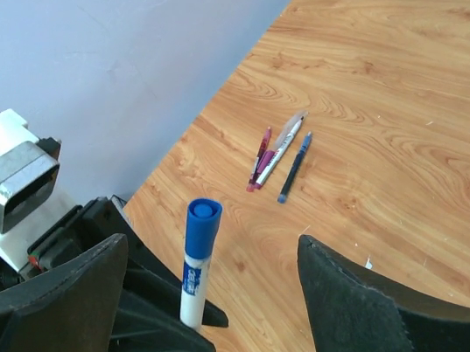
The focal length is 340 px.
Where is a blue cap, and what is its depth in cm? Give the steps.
Position in the image: (204, 211)
Edges: (186, 225), (216, 232)
Span in the image = sqrt((216 - 186)^2 + (232 - 225)^2) = 31 px
Actual span ≈ 1.5 cm
Distance from the camera = focal length * actual span / span in the image = 340 * 1.5 / 31 = 16.5 cm
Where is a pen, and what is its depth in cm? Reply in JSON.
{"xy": [301, 153], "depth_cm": 50.3}
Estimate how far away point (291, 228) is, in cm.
46.6
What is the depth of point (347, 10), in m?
0.590
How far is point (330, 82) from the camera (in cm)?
54.0
